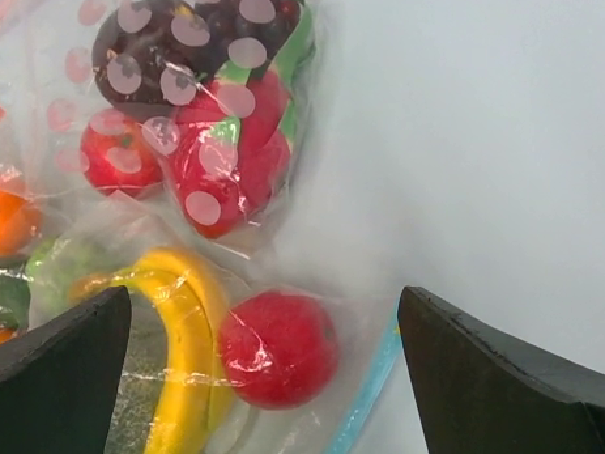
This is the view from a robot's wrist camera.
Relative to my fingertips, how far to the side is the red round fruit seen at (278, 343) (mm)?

The sideways correction needed to align the end effector with the red round fruit seen at (278, 343) is 10 millimetres to the right.

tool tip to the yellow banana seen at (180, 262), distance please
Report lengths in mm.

Measured at the fingertips, my distance to the yellow banana seen at (180, 262) is 216 millimetres.

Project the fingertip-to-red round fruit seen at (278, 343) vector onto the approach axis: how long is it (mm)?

The axial distance from the jaws to the red round fruit seen at (278, 343) is 71 millimetres.

